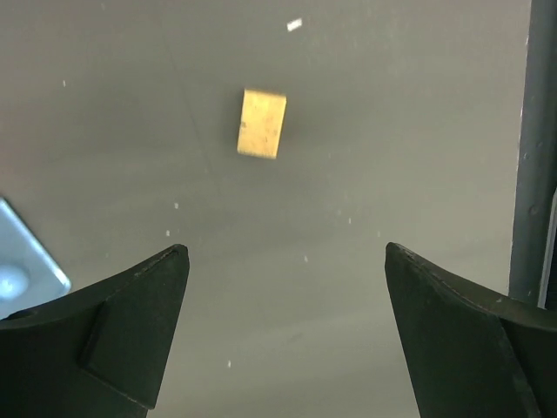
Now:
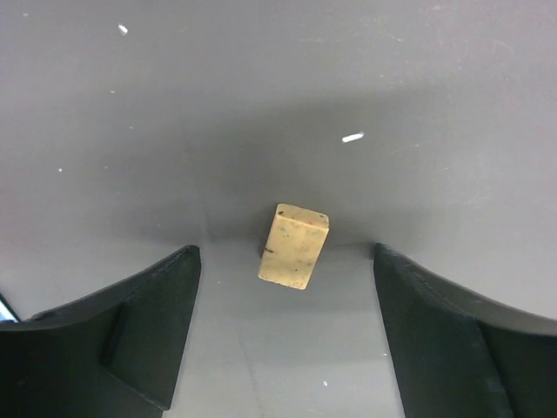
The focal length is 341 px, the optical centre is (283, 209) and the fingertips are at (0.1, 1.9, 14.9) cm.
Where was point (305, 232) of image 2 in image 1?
[269, 103]
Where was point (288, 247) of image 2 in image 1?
[257, 118]
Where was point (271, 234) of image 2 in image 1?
[242, 112]
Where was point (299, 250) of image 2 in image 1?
[266, 119]
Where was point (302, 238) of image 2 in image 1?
[267, 108]
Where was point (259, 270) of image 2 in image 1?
[237, 144]
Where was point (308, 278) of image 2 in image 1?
[277, 145]
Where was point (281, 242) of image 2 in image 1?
[251, 115]
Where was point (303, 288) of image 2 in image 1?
[274, 156]
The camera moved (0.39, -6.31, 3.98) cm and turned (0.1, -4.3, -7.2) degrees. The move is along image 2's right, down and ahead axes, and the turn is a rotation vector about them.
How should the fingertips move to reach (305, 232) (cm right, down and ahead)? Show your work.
Match in image 1: (269, 103)
Lens distortion: small
With the camera's turn undone = (269, 103) rotated by (-0.1, 4.3, 7.2) degrees = (308, 104)
Parallax in y = 104 − 232 = -128 px
Pixels from centre = 104 − 209 = -105 px
Depth = (focal length × move down − pixels from centre × move ahead) ÷ parallax = (341 × (-6.31) − (-105) × 3.98) ÷ (-128) = (-2151.71 − (-417.9)) ÷ (-128) = -1733.81 ÷ (-128) = 13.5 cm
Right of the camera = (x − centre x) × depth ÷ focal length = (305 − 283) × 13.5 ÷ 341 = 0.9 cm
Down from the camera = (y − centre y) × depth ÷ focal length = (232 − 209) × 13.5 ÷ 341 = 0.9 cm
Offset = (right, down, depth) − fingertips = (0.9, 0.9, 13.5) − (0.1, 1.9, 14.9) = (0.8, -1.0, -1.4) cm
Would closing now pinch that exact spot? maybe
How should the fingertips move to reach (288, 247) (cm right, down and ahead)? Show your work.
Match in image 1: (257, 118)
Lens distortion: small
With the camera's turn undone = (257, 118) rotated by (-0.1, 4.3, 7.2) degrees = (294, 118)
Parallax in y = 118 − 247 = -129 px
Pixels from centre = 118 − 209 = -91 px
Depth = (focal length × move down − pixels from centre × move ahead) ÷ parallax = (341 × (-6.31) − (-91) × 3.98) ÷ (-129) = (-2151.71 − (-362.18)) ÷ (-129) = -1789.53 ÷ (-129) = 13.9 cm
Right of the camera = (x − centre x) × depth ÷ focal length = (288 − 283) × 13.9 ÷ 341 = 0.2 cm
Down from the camera = (y − centre y) × depth ÷ focal length = (247 − 209) × 13.9 ÷ 341 = 1.5 cm
Offset = (right, down, depth) − fingertips = (0.2, 1.5, 13.9) − (0.1, 1.9, 14.9) = (0.1, -0.4, -1.0) cm
Would closing now pinch that exact spot? maybe
